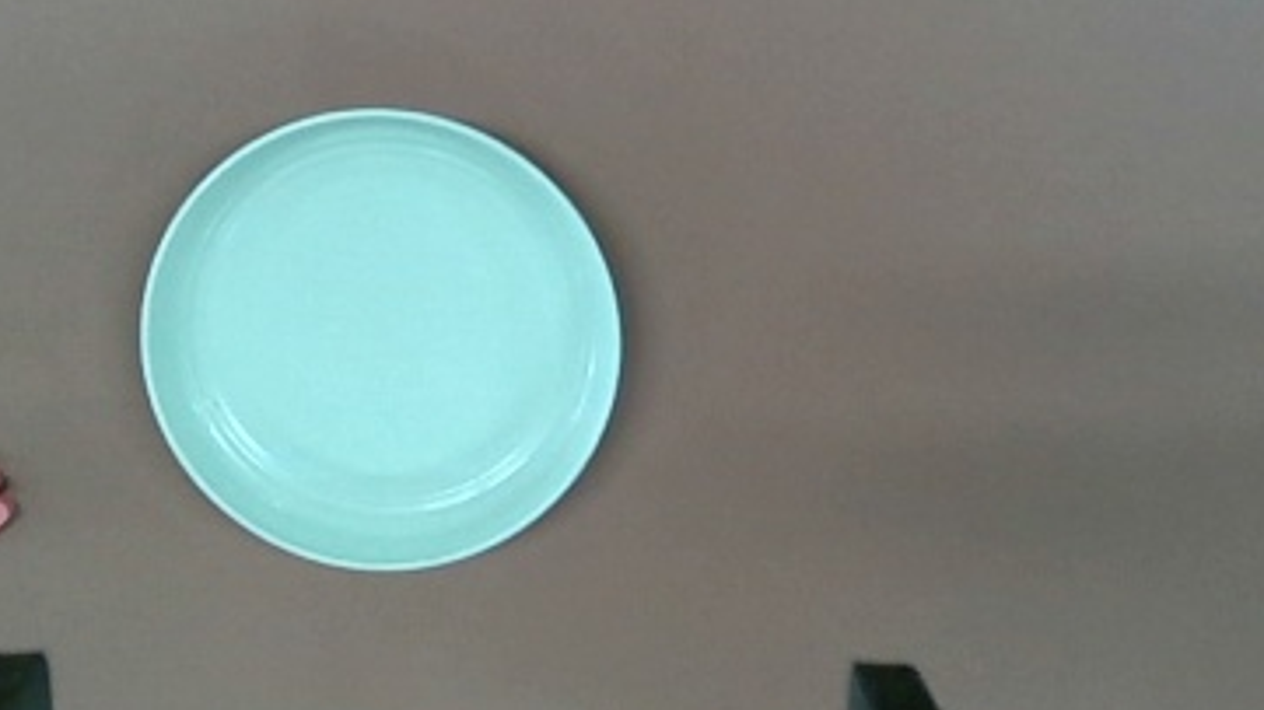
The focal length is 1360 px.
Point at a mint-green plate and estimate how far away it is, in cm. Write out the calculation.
Position in the image: (376, 320)
Opposite edges: (141, 339), (617, 339)
Size in the image = 617 - 141 = 476 px
Physical size ~ 19.8 cm
Depth = focal length * physical size / size in the image = 1360 * 19.8 / 476 = 56.6 cm
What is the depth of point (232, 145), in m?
0.572
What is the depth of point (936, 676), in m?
0.610
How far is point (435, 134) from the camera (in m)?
0.553
